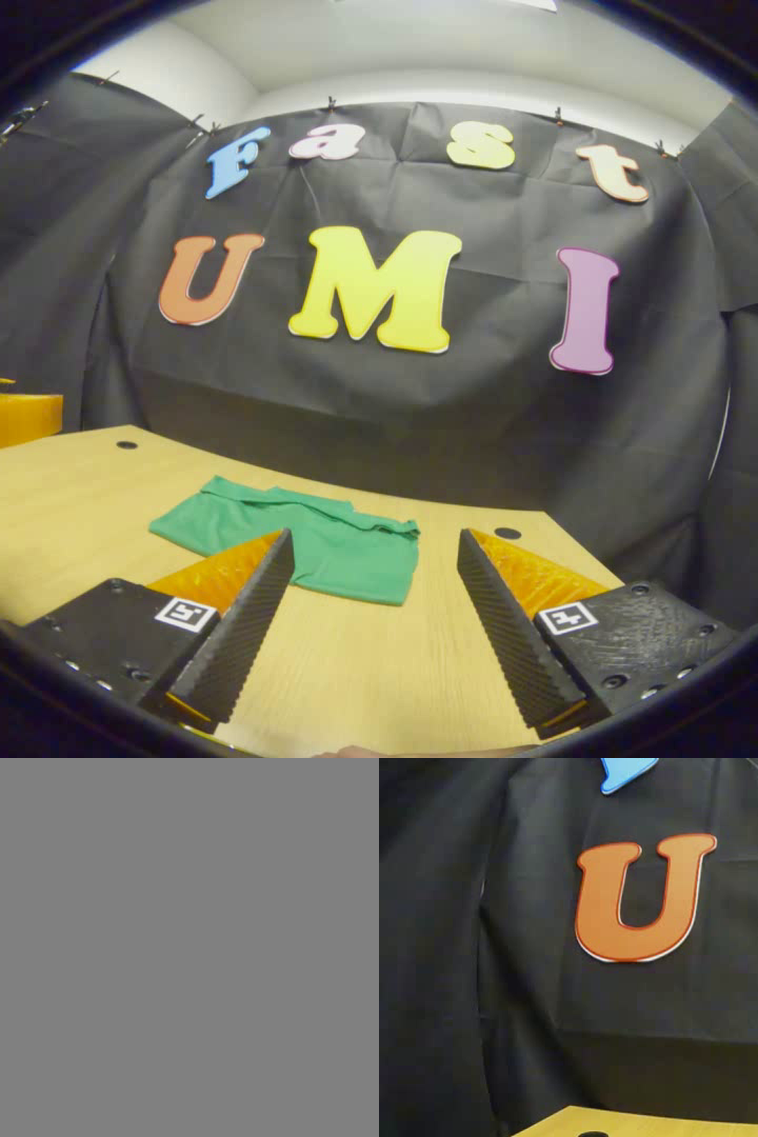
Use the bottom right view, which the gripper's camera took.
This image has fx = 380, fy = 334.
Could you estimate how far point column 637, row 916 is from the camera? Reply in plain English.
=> About 71.0 centimeters.
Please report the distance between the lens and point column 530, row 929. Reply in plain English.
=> About 83.1 centimeters from the camera.
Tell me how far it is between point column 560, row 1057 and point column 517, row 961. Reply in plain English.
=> Estimated: 24.8 centimeters.
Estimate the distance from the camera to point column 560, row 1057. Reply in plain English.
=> The camera is 74.9 centimeters from point column 560, row 1057.
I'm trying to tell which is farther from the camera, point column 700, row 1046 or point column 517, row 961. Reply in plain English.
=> That would be point column 517, row 961.
